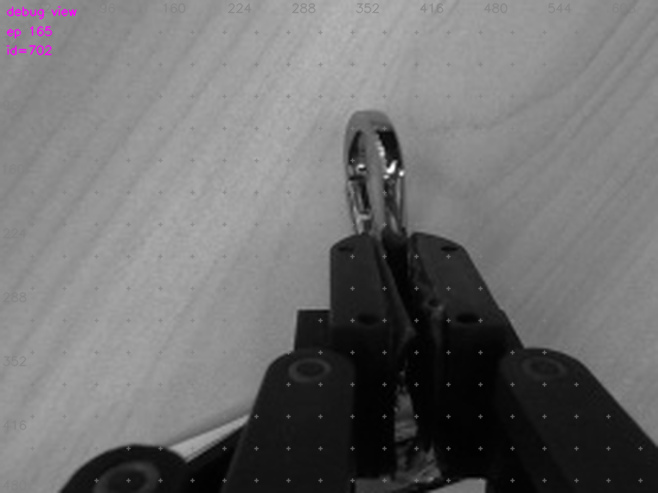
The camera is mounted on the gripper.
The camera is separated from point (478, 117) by 11.5 cm.
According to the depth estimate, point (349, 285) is 8.3 cm from the camera.
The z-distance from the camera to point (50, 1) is 12.1 cm.
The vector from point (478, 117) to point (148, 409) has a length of 9.5 cm.
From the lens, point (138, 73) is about 12.1 cm away.
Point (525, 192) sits 11.5 cm from the camera.
